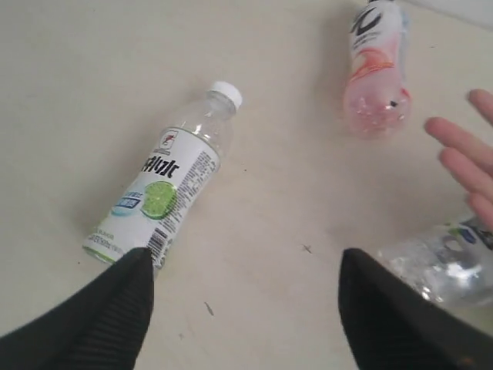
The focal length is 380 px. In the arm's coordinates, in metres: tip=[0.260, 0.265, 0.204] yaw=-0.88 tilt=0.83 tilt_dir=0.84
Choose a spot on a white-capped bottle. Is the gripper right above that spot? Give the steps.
White-capped bottle: pixel (146, 217)
Where the gripper would land: (282, 327)
Gap right in the image: about -0.110 m
Gap up in the image: about 0.082 m
Image right, in the arm's axes = (cos(yaw), sin(yaw)) = (cos(-0.88), sin(-0.88)) = (0.637, -0.771)
Image up, in the arm's axes = (-sin(yaw), cos(yaw)) = (0.771, 0.637)
Move = gap right * image right + gap up * image up = -0.110 * (0.637, -0.771) + 0.082 * (0.771, 0.637) = (-0.007, 0.137) m
New position = tip + move = (0.260, 0.265) + (-0.007, 0.137) = (0.253, 0.402) m
Distance to move = sqrt((-0.007)^2 + 0.137^2) = 0.137 m
Lined up (within 0.02 m)? 0.137 >= 0.02, so no
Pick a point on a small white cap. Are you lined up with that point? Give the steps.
Small white cap: pixel (223, 88)
Where the gripper would land: (282, 327)
Gap right in the image: about -0.052 m
Gap up in the image: about 0.232 m
Image right, in the arm's axes = (cos(yaw), sin(yaw)) = (cos(-0.88), sin(-0.88)) = (0.637, -0.771)
Image up, in the arm's axes = (-sin(yaw), cos(yaw)) = (0.771, 0.637)
Move = gap right * image right + gap up * image up = -0.052 * (0.637, -0.771) + 0.232 * (0.771, 0.637) = (0.146, 0.188) m
New position = tip + move = (0.260, 0.265) + (0.146, 0.188) = (0.406, 0.453) m
Distance to move = sqrt(0.146^2 + 0.188^2) = 0.238 m
Lined up (within 0.02 m)? 0.238 >= 0.02, so no
